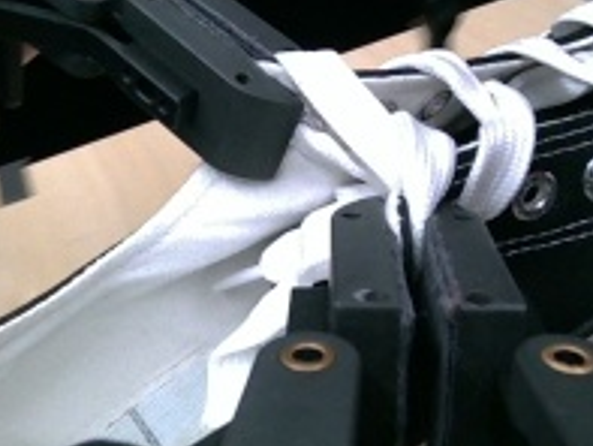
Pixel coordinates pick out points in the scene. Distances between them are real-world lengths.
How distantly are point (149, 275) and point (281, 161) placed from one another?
3.6 centimetres

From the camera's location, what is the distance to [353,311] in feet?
0.238

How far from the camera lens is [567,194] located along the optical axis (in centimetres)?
12.2

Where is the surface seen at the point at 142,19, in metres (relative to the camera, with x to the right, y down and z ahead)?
(-0.032, -0.043, 0.137)

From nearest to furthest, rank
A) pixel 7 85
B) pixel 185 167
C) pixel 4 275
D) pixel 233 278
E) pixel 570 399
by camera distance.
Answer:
pixel 570 399, pixel 233 278, pixel 7 85, pixel 4 275, pixel 185 167

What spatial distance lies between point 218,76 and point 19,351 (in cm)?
6.7

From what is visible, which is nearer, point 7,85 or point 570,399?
point 570,399

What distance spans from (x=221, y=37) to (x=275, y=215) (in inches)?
1.66

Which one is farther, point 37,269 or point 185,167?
point 185,167

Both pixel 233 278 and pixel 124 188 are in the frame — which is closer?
pixel 233 278

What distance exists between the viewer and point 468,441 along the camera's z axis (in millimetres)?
74

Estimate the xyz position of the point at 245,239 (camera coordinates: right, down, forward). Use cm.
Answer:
(-1.0, 0.3, 13.0)

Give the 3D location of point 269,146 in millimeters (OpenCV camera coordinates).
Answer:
(-5, -14, 121)

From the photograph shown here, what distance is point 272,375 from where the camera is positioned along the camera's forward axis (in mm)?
65

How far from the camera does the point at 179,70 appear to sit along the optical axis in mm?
138

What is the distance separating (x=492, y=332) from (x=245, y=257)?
0.073m

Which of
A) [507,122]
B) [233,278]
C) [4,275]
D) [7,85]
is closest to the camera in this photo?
[507,122]

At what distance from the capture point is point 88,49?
143 mm

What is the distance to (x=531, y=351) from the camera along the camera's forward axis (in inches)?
2.67

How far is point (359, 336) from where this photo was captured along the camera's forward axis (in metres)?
0.073

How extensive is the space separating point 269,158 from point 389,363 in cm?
5.3

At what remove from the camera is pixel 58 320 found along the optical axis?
0.133 meters

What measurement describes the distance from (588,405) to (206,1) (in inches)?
4.73
